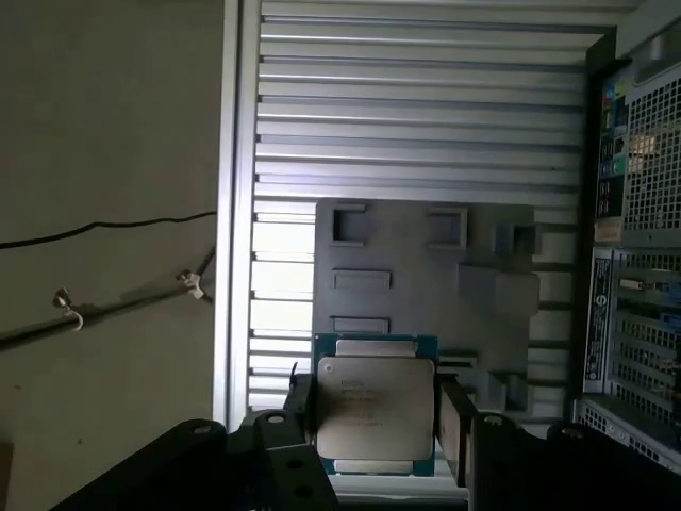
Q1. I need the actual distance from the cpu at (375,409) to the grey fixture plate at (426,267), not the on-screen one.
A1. around 0.280 metres

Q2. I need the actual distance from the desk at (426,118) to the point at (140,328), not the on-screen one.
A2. around 1.163 metres

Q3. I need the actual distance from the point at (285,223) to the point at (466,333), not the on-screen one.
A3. around 0.214 metres

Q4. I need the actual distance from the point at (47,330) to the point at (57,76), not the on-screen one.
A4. around 1.130 metres

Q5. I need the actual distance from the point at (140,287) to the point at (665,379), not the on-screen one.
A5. around 1.279 metres

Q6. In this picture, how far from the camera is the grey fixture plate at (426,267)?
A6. around 0.419 metres

